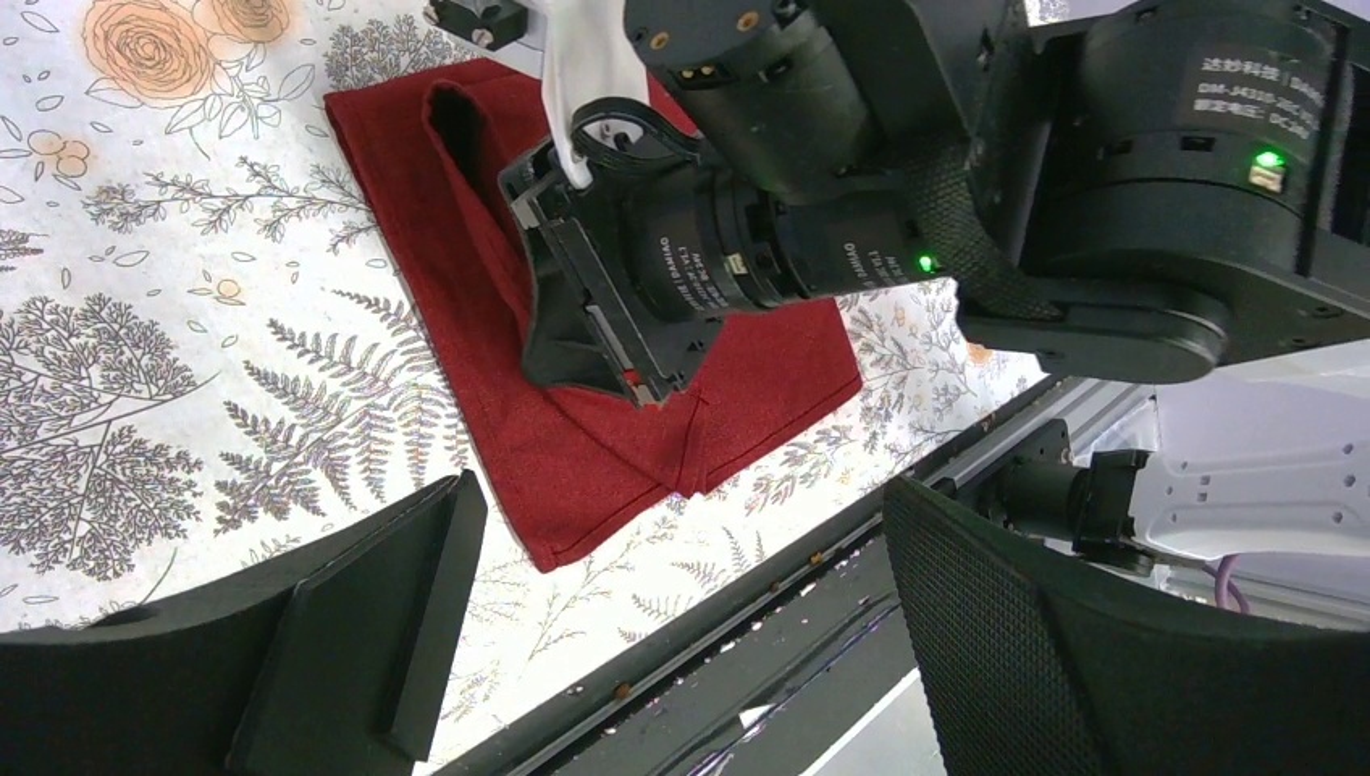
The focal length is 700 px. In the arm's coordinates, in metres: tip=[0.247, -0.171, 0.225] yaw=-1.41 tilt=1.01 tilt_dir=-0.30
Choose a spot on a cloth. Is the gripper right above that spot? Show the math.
Cloth: pixel (587, 459)
Where the gripper would land: (417, 431)
Gap right in the image: about 0.087 m
Gap up in the image: about -0.018 m
Image right, in the arm's axes = (cos(yaw), sin(yaw)) = (cos(-1.41), sin(-1.41)) = (0.160, -0.987)
Image up, in the arm's axes = (-sin(yaw), cos(yaw)) = (0.987, 0.160)
Move = gap right * image right + gap up * image up = 0.087 * (0.160, -0.987) + (-0.018) * (0.987, 0.160) = (-0.004, -0.089) m
New position = tip + move = (0.247, -0.171) + (-0.004, -0.089) = (0.243, -0.260) m
Distance to move = sqrt((-0.004)^2 + (-0.089)^2) = 0.089 m
Lined up (within 0.02 m)? 0.089 >= 0.02, so no
